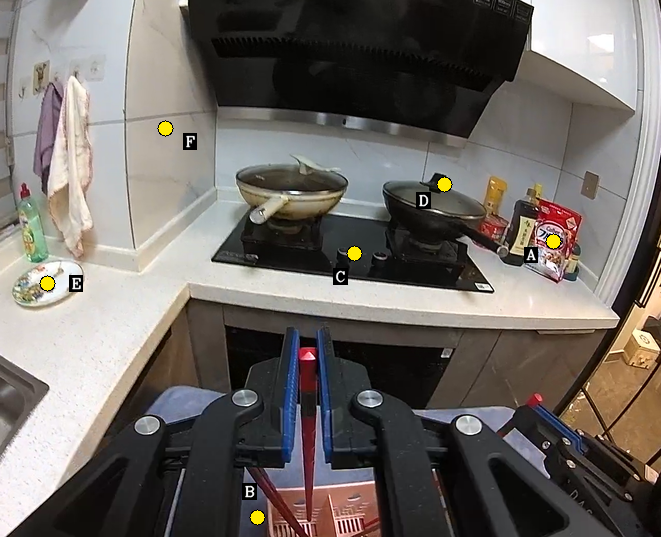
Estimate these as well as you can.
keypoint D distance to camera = 115.7 cm.
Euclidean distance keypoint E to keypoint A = 150.3 cm.
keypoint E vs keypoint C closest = Keypoint E.
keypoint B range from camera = 31.7 cm.
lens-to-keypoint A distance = 91.5 cm.
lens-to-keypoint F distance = 68.9 cm.
